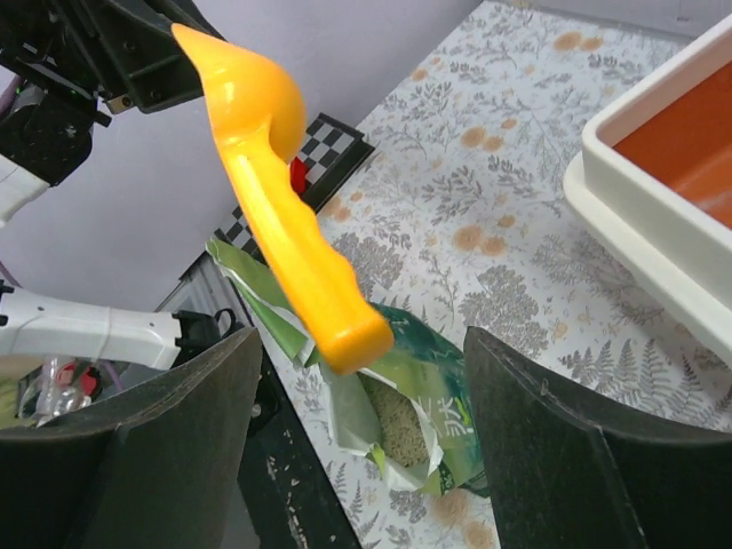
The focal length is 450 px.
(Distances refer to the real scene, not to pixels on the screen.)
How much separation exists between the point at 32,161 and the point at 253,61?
0.890ft

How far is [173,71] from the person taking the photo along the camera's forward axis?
273 mm

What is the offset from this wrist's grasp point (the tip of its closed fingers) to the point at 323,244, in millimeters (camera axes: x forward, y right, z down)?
(5, -13, -31)

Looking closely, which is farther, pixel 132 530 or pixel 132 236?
pixel 132 236

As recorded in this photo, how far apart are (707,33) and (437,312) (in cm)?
37.6

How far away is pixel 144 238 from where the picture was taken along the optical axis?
842 mm

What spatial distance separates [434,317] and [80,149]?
0.416 meters

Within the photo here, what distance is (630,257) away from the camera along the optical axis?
0.374 meters

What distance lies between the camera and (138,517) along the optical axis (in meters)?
0.072

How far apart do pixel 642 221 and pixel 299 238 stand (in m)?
0.326

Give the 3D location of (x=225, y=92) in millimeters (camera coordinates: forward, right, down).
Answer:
(189, -59, -79)

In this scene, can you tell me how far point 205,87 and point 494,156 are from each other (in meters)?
0.532

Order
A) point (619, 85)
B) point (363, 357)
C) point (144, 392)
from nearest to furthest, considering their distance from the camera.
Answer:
point (144, 392) < point (363, 357) < point (619, 85)

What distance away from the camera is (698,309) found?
331 millimetres

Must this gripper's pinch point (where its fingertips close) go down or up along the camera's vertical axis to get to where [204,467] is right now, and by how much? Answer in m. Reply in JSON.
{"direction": "down", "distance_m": 0.023}

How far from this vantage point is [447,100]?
2.491 feet

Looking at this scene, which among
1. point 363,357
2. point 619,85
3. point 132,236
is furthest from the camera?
point 132,236

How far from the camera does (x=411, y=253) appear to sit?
64.7 centimetres

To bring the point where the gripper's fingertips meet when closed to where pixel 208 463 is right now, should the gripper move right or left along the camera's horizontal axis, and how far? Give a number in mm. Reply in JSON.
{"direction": "left", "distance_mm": 35}

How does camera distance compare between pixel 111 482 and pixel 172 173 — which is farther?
pixel 172 173

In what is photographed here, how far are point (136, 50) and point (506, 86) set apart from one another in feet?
1.908

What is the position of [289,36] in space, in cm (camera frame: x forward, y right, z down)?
(76.5, -13.1, -41.7)

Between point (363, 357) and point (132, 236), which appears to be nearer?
point (363, 357)

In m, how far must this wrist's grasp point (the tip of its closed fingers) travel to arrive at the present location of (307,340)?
0.147

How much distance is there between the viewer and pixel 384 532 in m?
0.487

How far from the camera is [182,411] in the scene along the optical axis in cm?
8.8

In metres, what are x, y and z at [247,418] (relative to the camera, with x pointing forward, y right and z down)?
(0.135, -0.036, 0.042)
